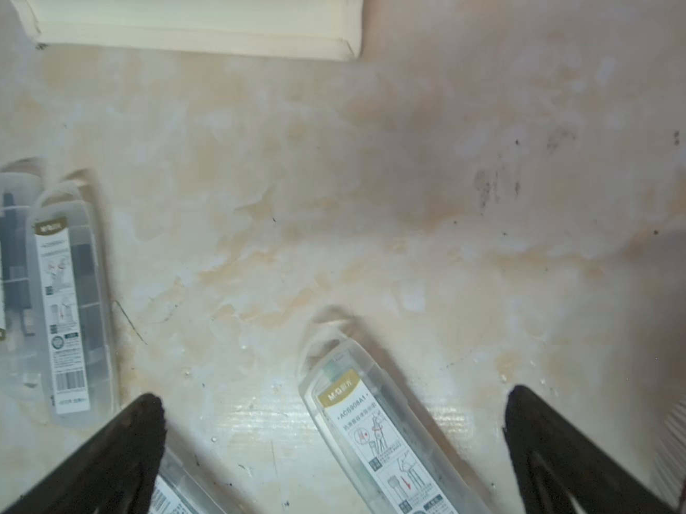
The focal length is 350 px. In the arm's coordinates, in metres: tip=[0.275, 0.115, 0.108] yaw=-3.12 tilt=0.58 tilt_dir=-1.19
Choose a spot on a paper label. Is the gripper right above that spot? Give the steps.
Paper label: at (408, 485)
Going straight down, the gripper lands at: (378, 326)
Gap right in the picture ≈ 0.016 m
Gap up in the picture ≈ -0.065 m
Picture right, in the arm's axes = (cos(yaw), sin(yaw)) = (cos(-3.12), sin(-3.12)) = (-1.000, -0.022)
Picture up, in the arm's axes = (-sin(yaw), cos(yaw)) = (0.022, -1.000)
Move = gap right * picture right + gap up * picture up = 0.016 * (-1.000, -0.022) + (-0.065) * (0.022, -1.000) = (-0.017, 0.065) m
New position = tip + move = (0.275, 0.115) + (-0.017, 0.065) = (0.258, 0.180) m
Distance to move = sqrt((-0.017)^2 + 0.065^2) = 0.067 m
Lined up (within 0.02 m)? 0.067 >= 0.02, so no
